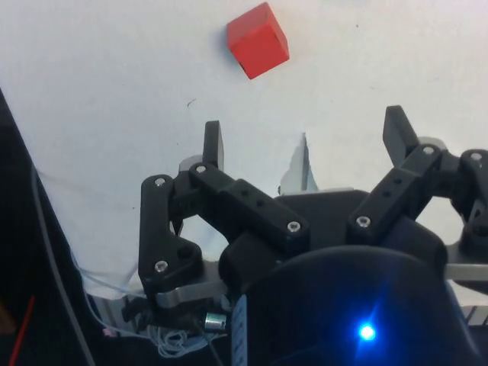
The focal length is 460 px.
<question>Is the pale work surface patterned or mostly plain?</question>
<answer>It is mostly plain, with a few small dark marks.</answer>
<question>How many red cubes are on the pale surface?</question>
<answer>Just one.</answer>
<question>The small solid red cube seen at column 258, row 39 width, in centimeters?</question>
<answer>5.8 centimeters</answer>
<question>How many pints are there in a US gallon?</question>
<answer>There are eight pints in a US gallon.</answer>
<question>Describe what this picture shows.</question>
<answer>A black two-fingered robot gripper with a glowing blue light is open over a pale surface, with a red cube lying beyond its fingers.</answer>
